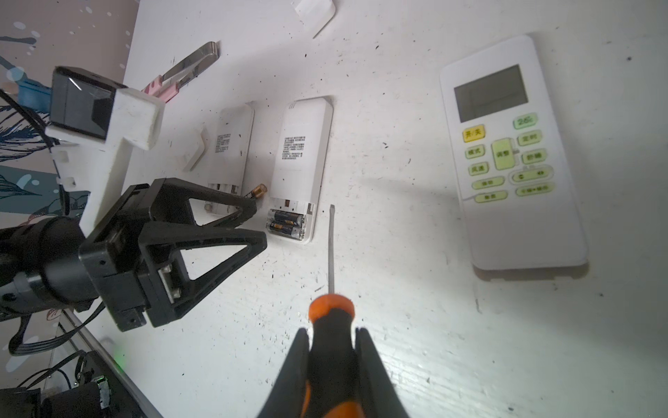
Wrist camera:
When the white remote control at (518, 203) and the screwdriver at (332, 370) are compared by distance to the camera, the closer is the screwdriver.
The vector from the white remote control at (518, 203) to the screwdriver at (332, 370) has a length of 13.0cm.
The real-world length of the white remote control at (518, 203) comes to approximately 12.8cm.
